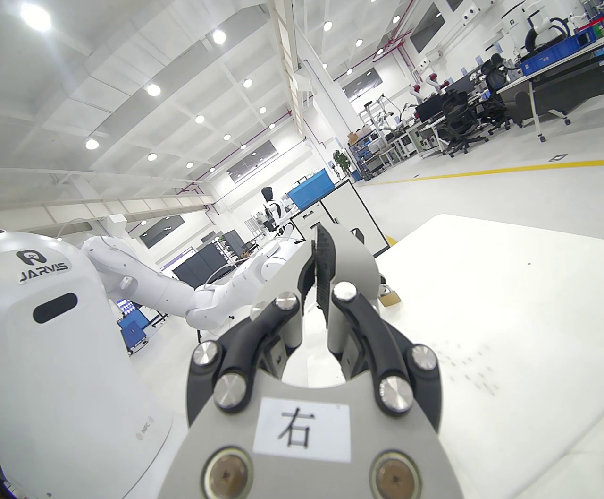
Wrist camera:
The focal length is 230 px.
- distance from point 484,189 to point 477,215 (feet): 1.8
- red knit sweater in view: no
